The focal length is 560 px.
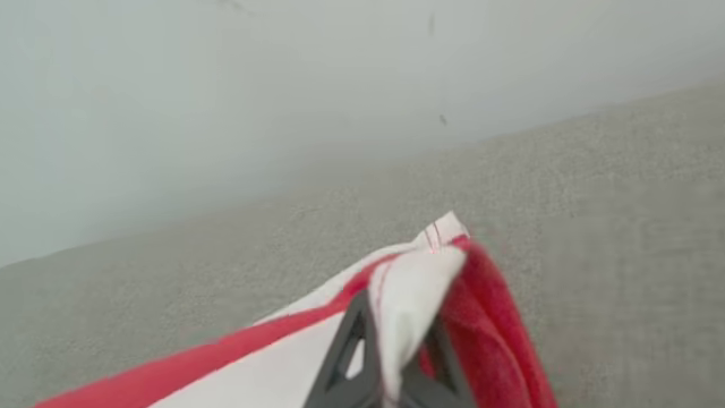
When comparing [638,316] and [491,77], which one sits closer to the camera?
[638,316]

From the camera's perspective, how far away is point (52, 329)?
38.0 centimetres

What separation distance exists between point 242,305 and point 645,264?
7.66 inches

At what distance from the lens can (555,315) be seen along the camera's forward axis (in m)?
0.210

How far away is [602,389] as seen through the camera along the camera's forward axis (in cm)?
18.1

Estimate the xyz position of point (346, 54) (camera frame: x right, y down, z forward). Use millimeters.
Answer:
(-12, -119, 458)

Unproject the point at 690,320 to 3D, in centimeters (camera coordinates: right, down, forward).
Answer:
(11.3, 4.0, 18.5)

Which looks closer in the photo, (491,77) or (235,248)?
(235,248)

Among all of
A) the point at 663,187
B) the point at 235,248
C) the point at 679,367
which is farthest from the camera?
the point at 235,248

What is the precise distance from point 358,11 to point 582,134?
22.0 centimetres

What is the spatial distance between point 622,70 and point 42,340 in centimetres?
45.1

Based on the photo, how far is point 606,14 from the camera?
0.390 metres

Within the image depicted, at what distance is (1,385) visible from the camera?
353mm

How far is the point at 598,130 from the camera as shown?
0.282 m

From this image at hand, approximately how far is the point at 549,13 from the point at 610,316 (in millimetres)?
274

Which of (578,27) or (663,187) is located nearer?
(663,187)

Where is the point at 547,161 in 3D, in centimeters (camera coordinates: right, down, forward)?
(9.4, -2.1, 28.1)

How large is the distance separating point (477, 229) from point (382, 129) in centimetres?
25.0

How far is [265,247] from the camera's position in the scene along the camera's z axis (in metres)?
0.327

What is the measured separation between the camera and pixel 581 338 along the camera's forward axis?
0.649 ft

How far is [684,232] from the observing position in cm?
21.2

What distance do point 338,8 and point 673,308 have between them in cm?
33.2

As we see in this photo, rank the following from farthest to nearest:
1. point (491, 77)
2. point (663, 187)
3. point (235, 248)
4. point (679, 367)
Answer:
1. point (491, 77)
2. point (235, 248)
3. point (663, 187)
4. point (679, 367)
